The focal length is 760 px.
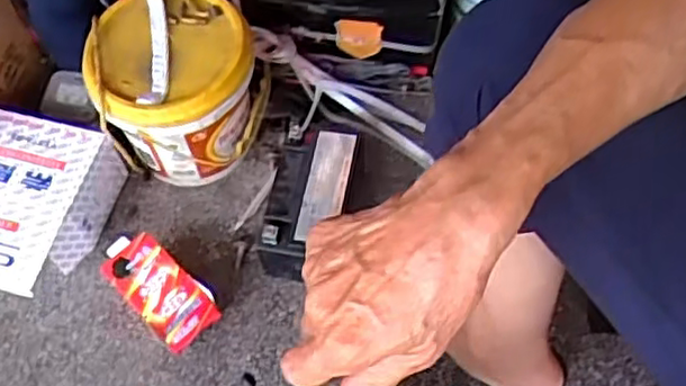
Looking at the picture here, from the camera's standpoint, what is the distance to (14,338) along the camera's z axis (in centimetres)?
80.3

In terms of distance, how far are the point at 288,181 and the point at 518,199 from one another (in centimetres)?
47.4

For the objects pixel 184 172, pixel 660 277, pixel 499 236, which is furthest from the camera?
pixel 184 172

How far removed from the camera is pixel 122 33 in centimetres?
78.9

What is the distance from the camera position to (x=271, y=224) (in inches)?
30.01

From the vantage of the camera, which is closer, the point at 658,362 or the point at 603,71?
the point at 603,71

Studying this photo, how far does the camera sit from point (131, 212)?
884 millimetres

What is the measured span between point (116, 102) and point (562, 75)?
1.650 ft

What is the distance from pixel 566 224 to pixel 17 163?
1.987 ft

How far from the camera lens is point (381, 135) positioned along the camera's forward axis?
90.2 centimetres

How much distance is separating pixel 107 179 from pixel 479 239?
0.602m

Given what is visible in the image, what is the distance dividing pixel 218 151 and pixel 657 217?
0.522 meters

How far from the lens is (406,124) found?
898 mm

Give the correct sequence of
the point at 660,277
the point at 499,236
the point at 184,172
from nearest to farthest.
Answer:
the point at 499,236, the point at 660,277, the point at 184,172

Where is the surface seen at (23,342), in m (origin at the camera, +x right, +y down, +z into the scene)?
(-0.346, 0.162, 0.802)

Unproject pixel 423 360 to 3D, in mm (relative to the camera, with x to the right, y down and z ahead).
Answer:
(39, 81, 368)

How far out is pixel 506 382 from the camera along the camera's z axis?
2.202ft

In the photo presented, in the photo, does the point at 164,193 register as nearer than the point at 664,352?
No

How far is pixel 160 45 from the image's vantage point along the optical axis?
30.45 inches

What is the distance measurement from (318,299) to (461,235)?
0.250ft

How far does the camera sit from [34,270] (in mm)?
760

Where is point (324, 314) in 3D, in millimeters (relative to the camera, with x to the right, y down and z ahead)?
(-9, 58, 363)
